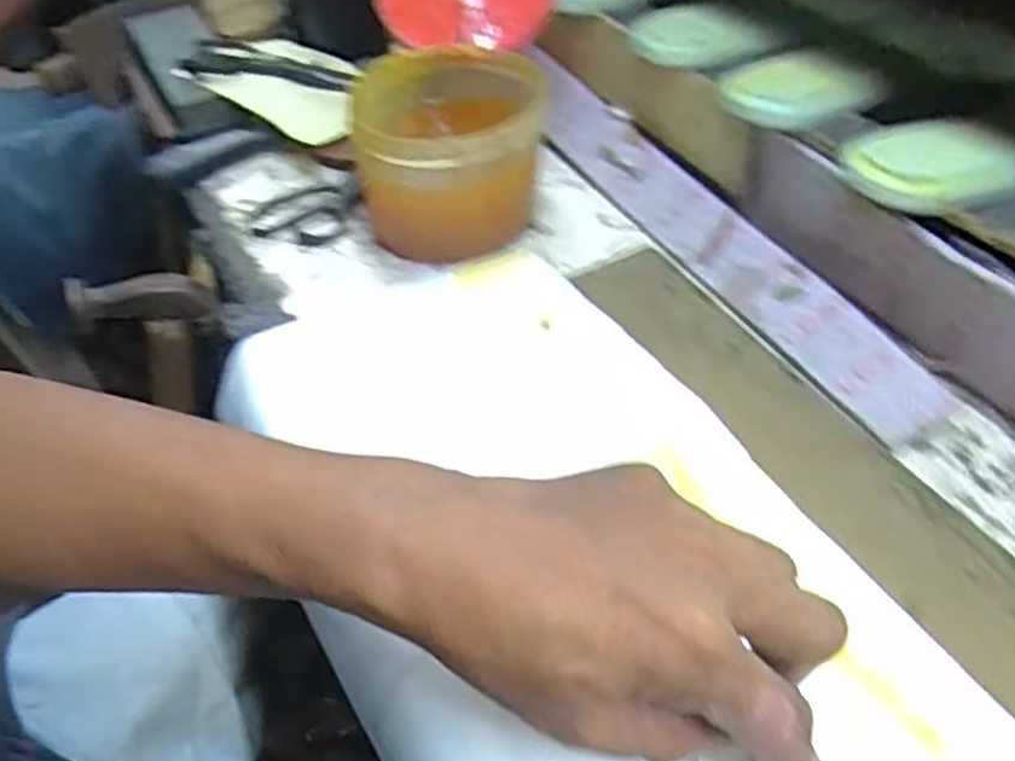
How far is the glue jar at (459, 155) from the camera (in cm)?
47.5
